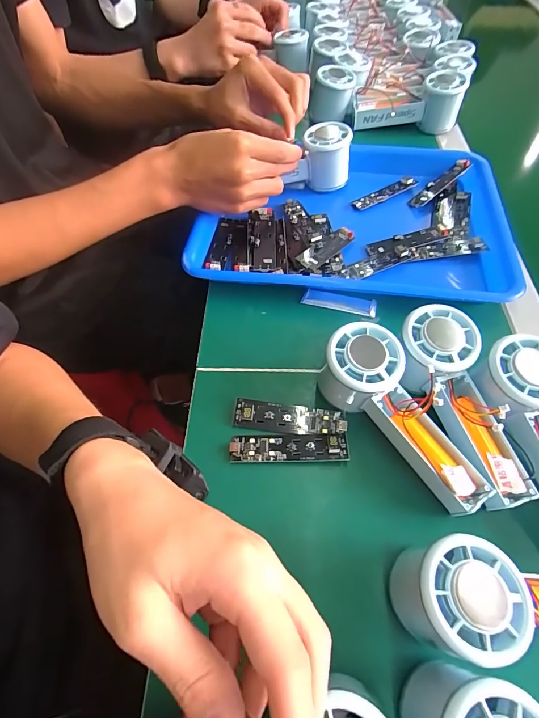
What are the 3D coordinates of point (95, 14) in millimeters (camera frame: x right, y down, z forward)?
(-296, -585, 626)

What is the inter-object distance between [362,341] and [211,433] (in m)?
0.142

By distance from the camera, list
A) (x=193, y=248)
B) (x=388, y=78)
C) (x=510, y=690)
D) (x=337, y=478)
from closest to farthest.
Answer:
(x=510, y=690) → (x=337, y=478) → (x=193, y=248) → (x=388, y=78)

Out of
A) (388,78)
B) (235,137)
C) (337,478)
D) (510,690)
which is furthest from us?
(388,78)

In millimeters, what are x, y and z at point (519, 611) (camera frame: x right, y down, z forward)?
(129, 131, 190)

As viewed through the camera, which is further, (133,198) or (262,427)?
(133,198)

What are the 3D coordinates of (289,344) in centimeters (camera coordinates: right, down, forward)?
(1.9, -1.4, 35.1)

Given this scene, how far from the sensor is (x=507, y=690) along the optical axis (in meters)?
0.172

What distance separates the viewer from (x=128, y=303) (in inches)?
17.59

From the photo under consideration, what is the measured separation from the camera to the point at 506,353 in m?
0.270

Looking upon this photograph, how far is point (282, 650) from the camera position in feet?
0.456

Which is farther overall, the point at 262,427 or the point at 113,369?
the point at 113,369

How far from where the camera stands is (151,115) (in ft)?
1.576

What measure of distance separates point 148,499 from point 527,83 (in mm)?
2155

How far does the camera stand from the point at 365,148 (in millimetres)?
472

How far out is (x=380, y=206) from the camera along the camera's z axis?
45.2cm

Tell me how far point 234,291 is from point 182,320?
0.330 feet

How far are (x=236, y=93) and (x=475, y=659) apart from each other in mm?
523

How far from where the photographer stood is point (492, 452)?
0.849 feet

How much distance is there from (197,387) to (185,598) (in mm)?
192

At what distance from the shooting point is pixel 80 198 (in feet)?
1.161

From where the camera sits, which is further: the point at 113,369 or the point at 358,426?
the point at 113,369

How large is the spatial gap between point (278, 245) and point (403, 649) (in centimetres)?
35.8
